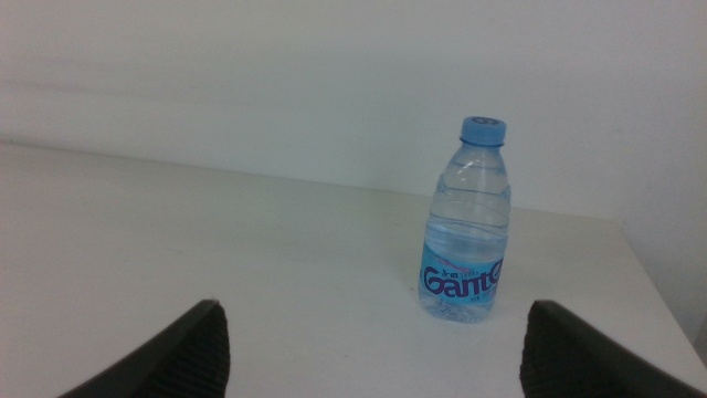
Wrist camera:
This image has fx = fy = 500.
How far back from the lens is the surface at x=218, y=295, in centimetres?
43 centimetres
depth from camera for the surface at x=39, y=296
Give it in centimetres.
41 centimetres
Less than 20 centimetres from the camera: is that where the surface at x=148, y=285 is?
nope
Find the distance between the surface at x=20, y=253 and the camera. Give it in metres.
0.47 metres
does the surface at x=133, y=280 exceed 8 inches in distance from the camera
yep
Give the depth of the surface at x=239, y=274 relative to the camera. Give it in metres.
0.46 metres
